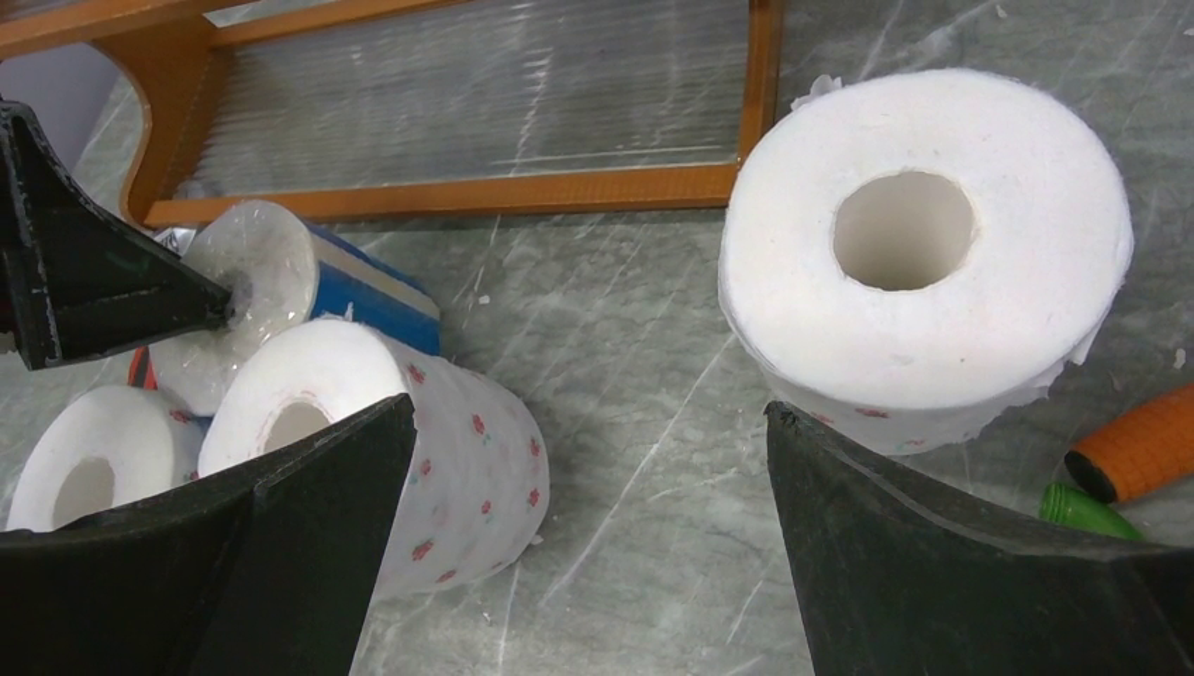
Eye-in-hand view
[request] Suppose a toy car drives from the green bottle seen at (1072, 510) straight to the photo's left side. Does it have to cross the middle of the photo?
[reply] Yes
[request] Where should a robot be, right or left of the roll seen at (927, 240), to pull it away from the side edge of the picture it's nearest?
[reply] Left
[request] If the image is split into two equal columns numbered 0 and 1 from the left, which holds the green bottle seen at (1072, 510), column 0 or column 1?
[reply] Column 1
